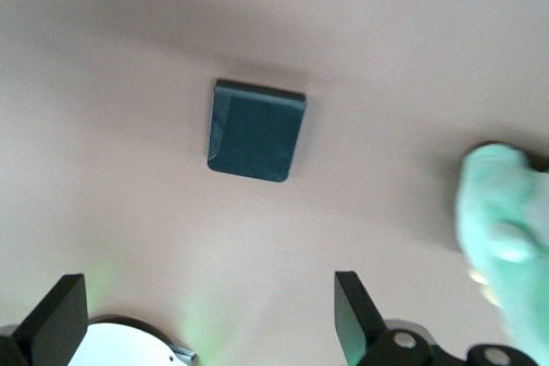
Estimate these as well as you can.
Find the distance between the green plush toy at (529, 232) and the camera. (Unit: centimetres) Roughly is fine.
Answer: 26 centimetres.
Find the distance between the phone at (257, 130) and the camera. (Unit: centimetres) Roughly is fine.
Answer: 33 centimetres.
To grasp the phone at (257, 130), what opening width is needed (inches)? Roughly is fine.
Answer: 3 inches.
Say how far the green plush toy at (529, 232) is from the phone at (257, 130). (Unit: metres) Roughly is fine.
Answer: 0.19 metres.
